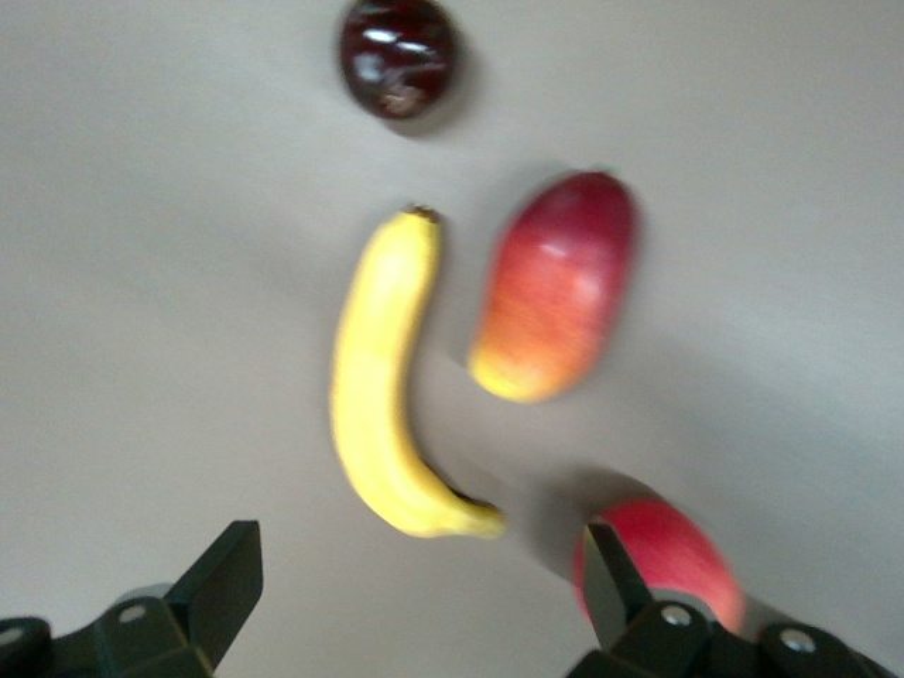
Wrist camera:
Operator: After rotating this photo by 360 degrees, is the banana at (375, 380) to the right or left of the mango at (552, 290)?
Robot: left
Operator: Which direction in the picture, left or right, would the mango at (552, 290) travel if it were pushed directly away from the gripper?
Robot: right
